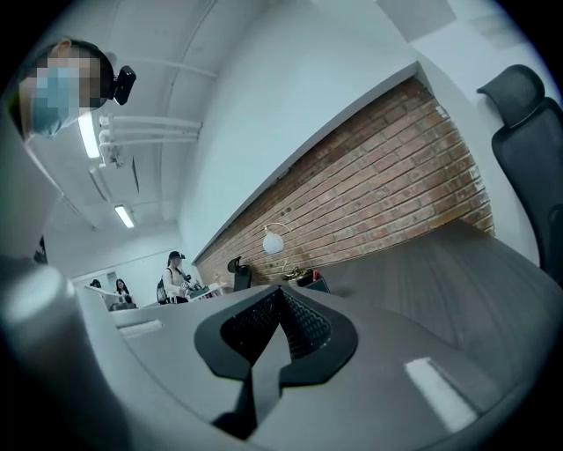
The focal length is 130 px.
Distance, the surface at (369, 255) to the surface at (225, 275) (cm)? Approx. 215.0 cm
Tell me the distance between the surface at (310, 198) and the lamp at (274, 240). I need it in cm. Approx. 34.0 cm
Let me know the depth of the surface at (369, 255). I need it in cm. Approx. 60.4 cm
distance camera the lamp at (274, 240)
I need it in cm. Approx. 78.7 cm
